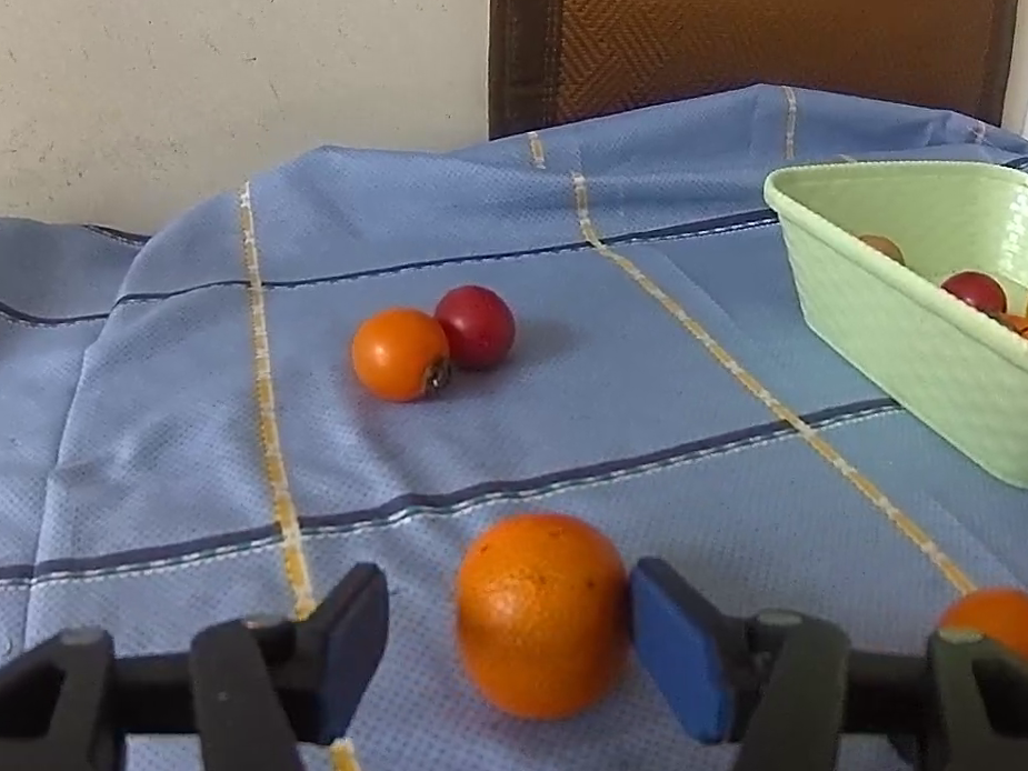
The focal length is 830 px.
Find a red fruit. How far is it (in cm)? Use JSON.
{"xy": [481, 324], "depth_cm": 26.4}
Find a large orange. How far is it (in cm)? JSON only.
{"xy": [542, 586], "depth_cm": 13.6}
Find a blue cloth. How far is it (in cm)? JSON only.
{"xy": [18, 430], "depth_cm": 23.8}
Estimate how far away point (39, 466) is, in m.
0.22
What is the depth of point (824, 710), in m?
0.08
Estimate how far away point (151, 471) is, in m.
0.22
